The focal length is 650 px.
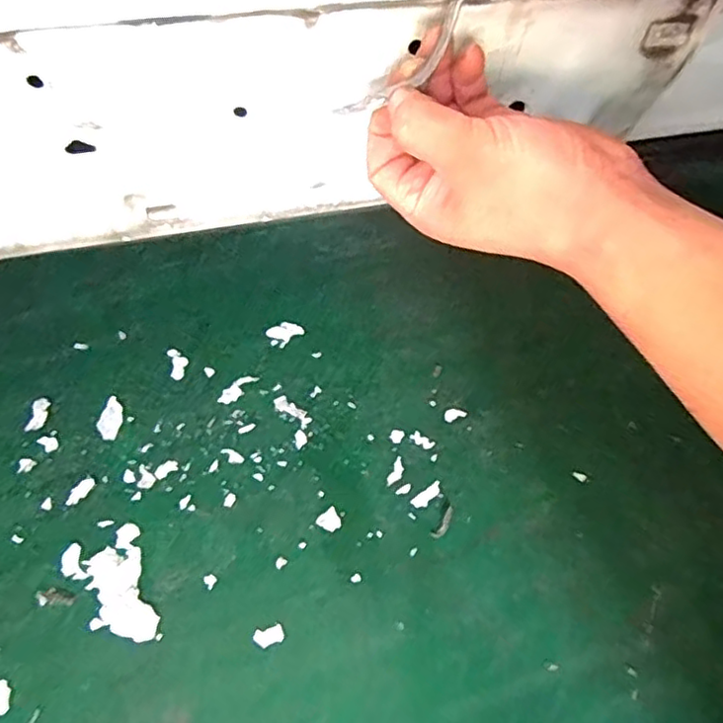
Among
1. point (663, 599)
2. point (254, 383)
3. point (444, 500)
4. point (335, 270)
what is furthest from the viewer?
point (335, 270)

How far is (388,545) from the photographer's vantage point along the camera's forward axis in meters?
0.641

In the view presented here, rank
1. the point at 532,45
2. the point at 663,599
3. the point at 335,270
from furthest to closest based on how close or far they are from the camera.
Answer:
the point at 335,270 > the point at 663,599 > the point at 532,45

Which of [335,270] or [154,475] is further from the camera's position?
[335,270]

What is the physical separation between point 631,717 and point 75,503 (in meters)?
0.568

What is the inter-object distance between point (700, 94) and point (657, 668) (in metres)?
0.467

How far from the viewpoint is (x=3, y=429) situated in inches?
29.85

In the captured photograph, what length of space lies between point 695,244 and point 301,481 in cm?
49.7

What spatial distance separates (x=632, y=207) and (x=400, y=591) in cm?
44.0

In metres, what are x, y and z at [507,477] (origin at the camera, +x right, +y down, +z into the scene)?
(0.153, 0.122, 0.686)

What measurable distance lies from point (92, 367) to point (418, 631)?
505 millimetres

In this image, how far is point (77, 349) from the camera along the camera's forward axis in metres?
0.830

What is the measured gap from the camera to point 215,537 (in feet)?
2.161

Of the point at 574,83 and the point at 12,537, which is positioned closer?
the point at 574,83

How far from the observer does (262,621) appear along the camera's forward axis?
23.89 inches

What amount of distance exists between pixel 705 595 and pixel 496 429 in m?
0.250

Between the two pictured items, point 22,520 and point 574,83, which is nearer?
point 574,83

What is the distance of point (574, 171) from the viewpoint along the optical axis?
0.943 feet

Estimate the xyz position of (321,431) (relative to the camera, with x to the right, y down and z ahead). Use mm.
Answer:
(-45, 78, 731)

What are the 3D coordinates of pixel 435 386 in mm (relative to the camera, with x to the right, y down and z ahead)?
(85, 29, 760)

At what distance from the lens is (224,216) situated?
1.550ft

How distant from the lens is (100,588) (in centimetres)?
63.2

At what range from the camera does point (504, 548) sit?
2.089 feet
